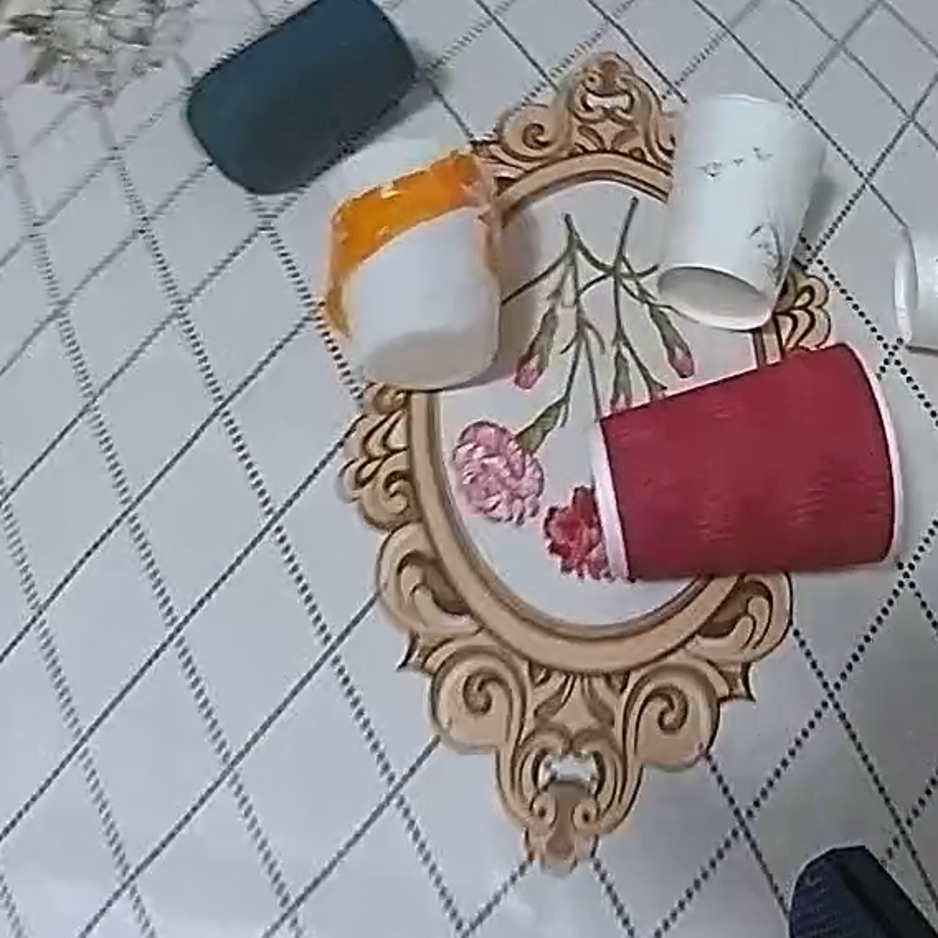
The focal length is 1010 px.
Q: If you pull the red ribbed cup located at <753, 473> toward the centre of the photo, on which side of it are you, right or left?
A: left
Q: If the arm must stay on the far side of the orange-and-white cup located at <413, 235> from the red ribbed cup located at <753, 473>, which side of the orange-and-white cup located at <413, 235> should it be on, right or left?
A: left
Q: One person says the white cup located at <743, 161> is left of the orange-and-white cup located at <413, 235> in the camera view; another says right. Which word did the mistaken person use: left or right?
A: left
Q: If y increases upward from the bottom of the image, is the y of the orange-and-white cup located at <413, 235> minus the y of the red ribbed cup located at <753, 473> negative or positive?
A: positive
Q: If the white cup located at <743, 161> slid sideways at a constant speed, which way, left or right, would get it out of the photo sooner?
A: right
